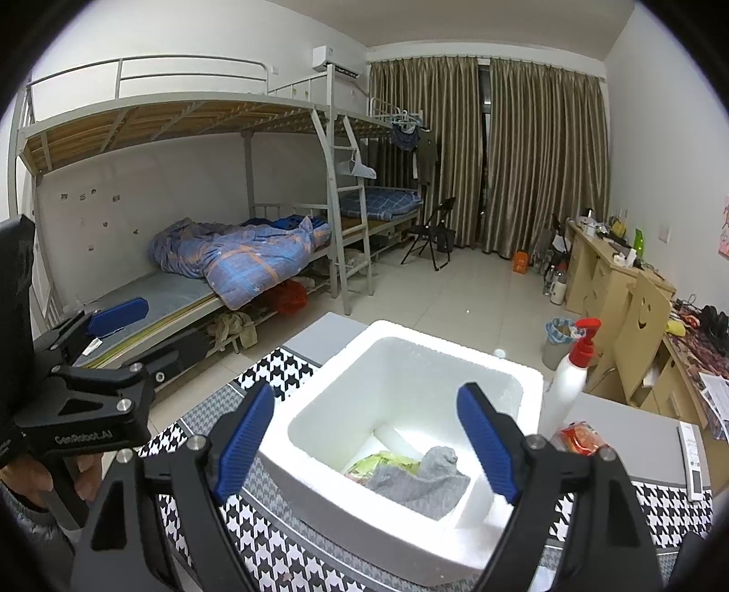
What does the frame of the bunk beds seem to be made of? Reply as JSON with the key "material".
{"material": "metal"}
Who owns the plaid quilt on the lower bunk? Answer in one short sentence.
I can't tell from the photo who owns the quilt.
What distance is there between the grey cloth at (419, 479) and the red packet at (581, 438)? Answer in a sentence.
Measured in 3D, the distance from the grey cloth at (419, 479) to the red packet at (581, 438) is 0.26 meters.
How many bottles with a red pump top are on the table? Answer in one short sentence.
There is one bottle with a red pump top on the table.
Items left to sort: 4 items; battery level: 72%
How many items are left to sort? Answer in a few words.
4 items left
